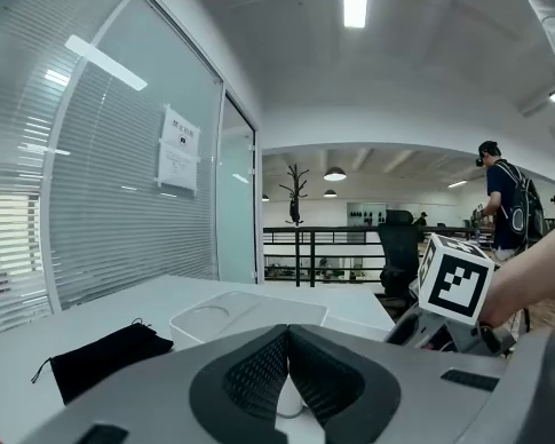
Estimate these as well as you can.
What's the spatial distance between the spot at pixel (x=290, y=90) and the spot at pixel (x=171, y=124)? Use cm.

216.8 centimeters.

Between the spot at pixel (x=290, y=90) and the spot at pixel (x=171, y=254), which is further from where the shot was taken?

The spot at pixel (x=290, y=90).

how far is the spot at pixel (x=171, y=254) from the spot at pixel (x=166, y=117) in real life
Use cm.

76.8 centimeters.

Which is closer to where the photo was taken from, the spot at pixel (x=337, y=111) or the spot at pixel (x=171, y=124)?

The spot at pixel (x=171, y=124).

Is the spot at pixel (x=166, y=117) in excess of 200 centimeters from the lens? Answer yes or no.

No.

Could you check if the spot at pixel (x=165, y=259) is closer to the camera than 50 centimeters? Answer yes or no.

No.

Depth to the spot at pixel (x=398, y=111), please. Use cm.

191.9 centimeters.

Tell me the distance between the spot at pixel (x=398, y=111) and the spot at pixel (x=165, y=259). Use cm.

307.8 centimeters.

